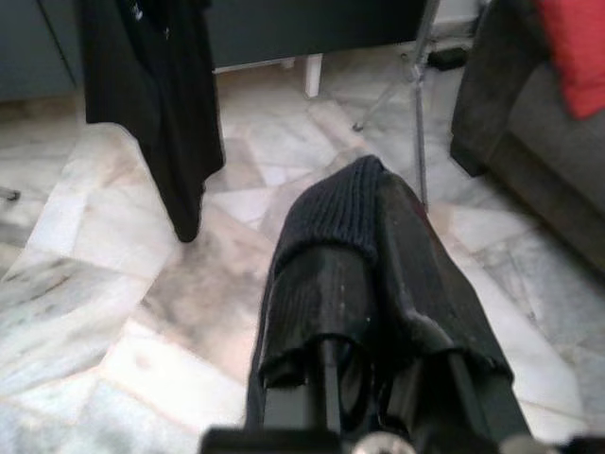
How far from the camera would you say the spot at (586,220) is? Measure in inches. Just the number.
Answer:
34.0
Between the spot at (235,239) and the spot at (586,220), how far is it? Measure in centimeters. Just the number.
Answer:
82.6
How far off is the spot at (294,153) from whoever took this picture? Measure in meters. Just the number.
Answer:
1.230
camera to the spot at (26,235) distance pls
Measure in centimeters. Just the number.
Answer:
97.2
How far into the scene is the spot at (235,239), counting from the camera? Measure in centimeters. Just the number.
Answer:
99.2
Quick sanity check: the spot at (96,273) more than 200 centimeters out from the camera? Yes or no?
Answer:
No.
